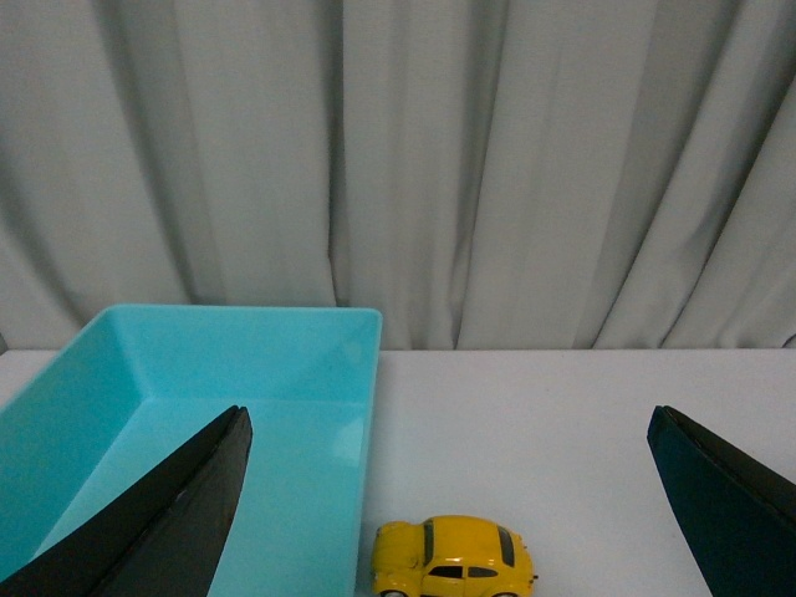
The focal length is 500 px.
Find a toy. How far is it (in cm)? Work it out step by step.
Location: (449, 556)
Edge pixels: (373, 555), (529, 555)
Apparent span = 529 − 373 = 156 px
Real span ≈ 9.7 cm
Distance = focal length × real span / apparent span = 500 × 9.7 / 156 = 31.1 cm
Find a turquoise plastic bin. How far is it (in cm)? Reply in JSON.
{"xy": [151, 372], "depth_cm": 46.0}
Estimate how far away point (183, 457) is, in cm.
8.1
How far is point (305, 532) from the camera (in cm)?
35.1
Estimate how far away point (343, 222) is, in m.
0.46
